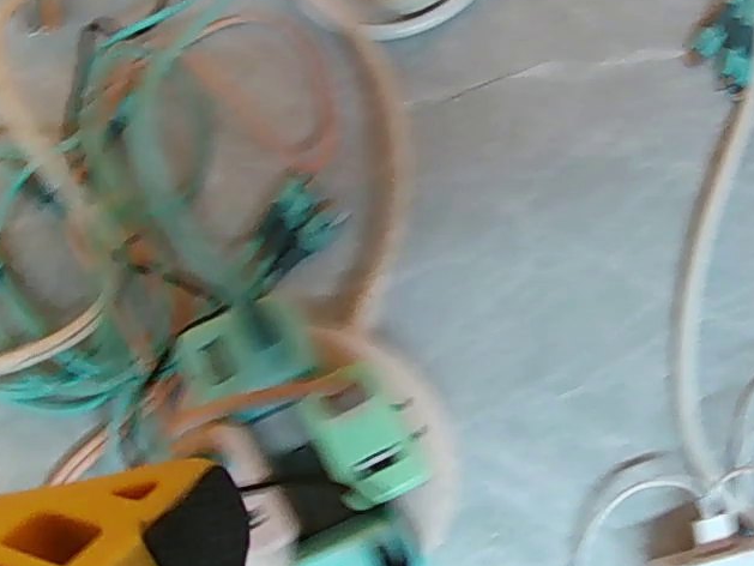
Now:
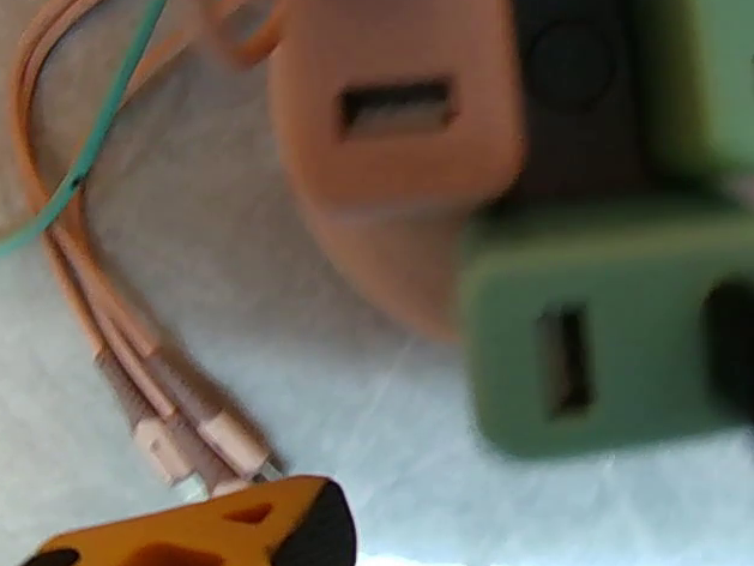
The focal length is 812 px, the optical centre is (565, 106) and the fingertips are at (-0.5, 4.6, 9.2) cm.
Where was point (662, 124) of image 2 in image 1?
[336, 497]
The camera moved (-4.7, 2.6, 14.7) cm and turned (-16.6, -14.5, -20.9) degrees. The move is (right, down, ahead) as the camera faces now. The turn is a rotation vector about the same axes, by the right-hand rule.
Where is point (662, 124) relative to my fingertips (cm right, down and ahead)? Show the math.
Match in image 1: (336, 497)
Lens distortion: too large to triangulate
Depth by eye ~ 9.6 cm
Right of the camera = (x - centre x) * depth / focal length = (662 - 565) * 9.6 / 812 = 1.1 cm
Down from the camera = (y - centre y) * depth / focal length = (124 - 106) * 9.6 / 812 = 0.2 cm
Offset = (right, down, depth) - fingertips = (1.1, 0.2, 9.6) - (-0.5, 4.6, 9.2) = (1.6, -4.4, 0.4) cm
Would the fingertips close on that exact spot? no
